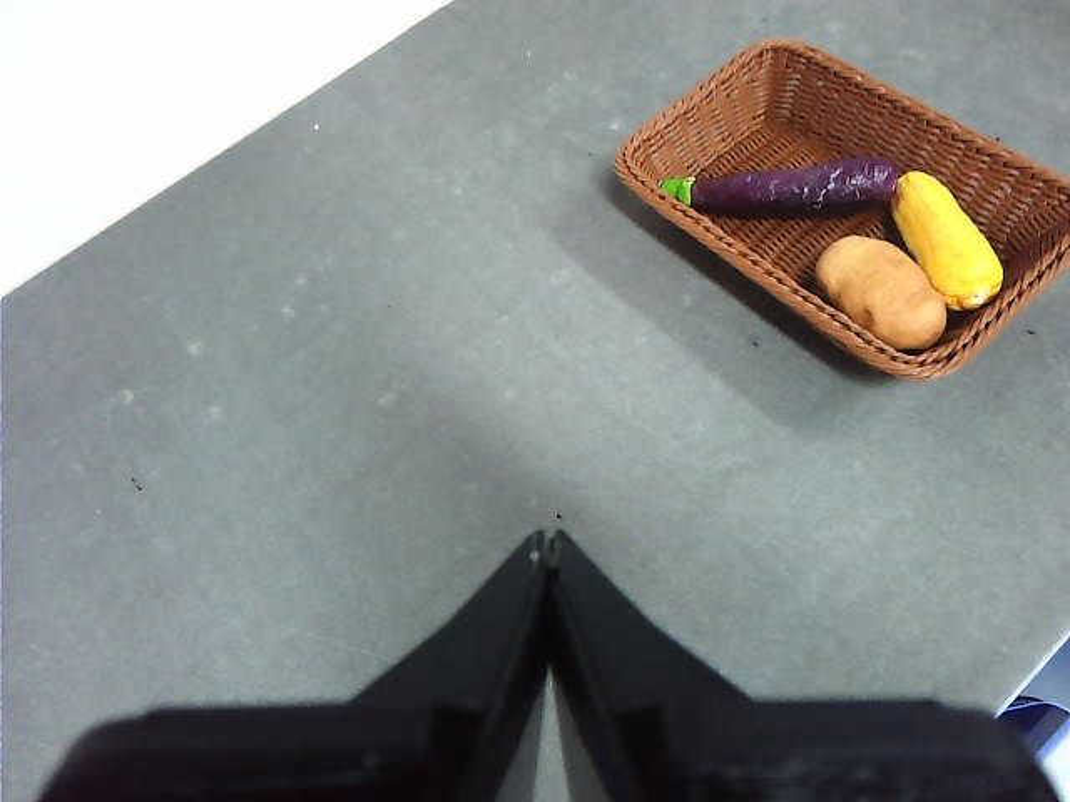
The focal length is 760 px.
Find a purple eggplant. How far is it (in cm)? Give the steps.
Pixel: (786, 186)
Opposite edges: (778, 168), (783, 213)
Size in the image = √((783 - 778)² + (213 - 168)²) = 45 px
True size ≈ 3.2 cm
Depth = focal length · true size / size in the image = 760 · 3.2 / 45 = 54.0 cm
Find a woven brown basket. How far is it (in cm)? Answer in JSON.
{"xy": [763, 102], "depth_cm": 64.1}
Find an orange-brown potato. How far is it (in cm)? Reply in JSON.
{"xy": [880, 289], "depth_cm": 47.7}
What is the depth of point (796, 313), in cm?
55.6
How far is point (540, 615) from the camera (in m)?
0.111
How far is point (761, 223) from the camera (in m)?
0.584
